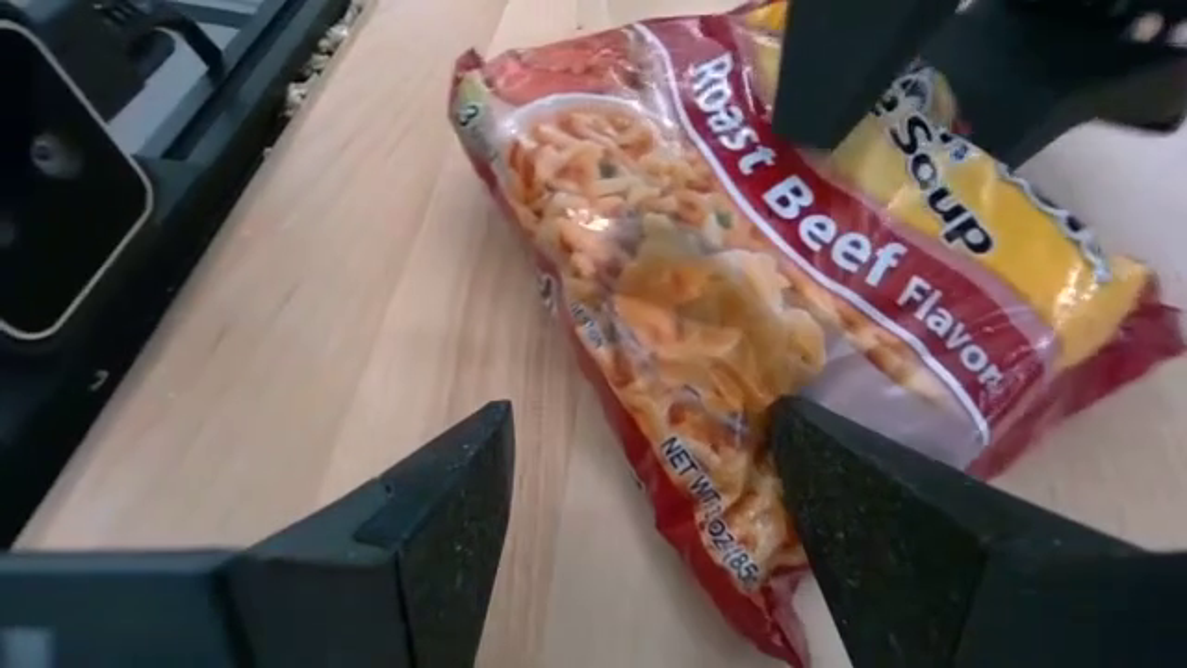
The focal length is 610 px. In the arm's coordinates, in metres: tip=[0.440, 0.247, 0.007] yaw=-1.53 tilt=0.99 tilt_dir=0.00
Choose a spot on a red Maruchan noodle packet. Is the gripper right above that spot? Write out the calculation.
Red Maruchan noodle packet: at (867, 277)
Going straight down, the gripper lands at: (653, 437)
Offset right in the picture ≈ 0.034 m
Offset up in the picture ≈ 0.019 m
Picture right, in the arm's axes = (cos(yaw), sin(yaw)) = (cos(-1.53), sin(-1.53)) = (0.041, -0.999)
Picture up, in the arm's axes = (-sin(yaw), cos(yaw)) = (0.999, 0.041)
Move = offset right × picture right + offset up × picture up = 0.034 × (0.041, -0.999) + 0.019 × (0.999, 0.041) = (0.020, -0.033) m
Goal = tip + move = (0.440, 0.247) + (0.020, -0.033) = (0.460, 0.214) m
Distance to move = √(0.020² + (-0.033)²) = 0.039 m
Lined up (within 0.02 m)? 0.039 ≥ 0.02, so no
